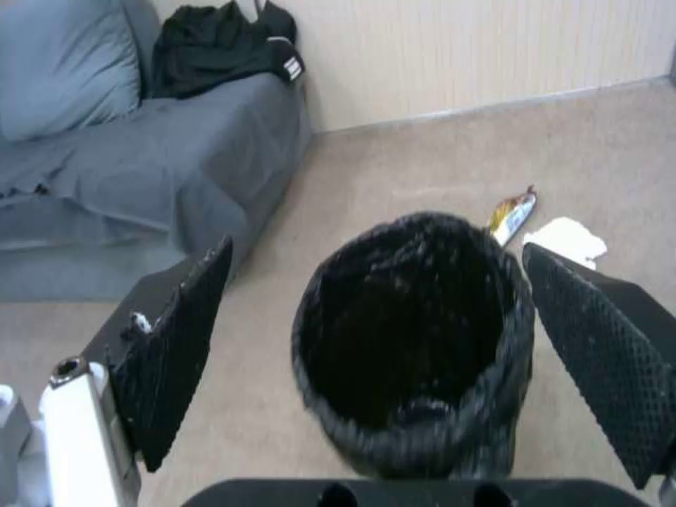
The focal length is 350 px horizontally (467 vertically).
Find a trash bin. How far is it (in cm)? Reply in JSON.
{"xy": [412, 339], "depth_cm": 52.9}
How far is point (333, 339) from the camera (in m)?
0.455
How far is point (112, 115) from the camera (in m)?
1.222
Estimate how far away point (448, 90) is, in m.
1.245
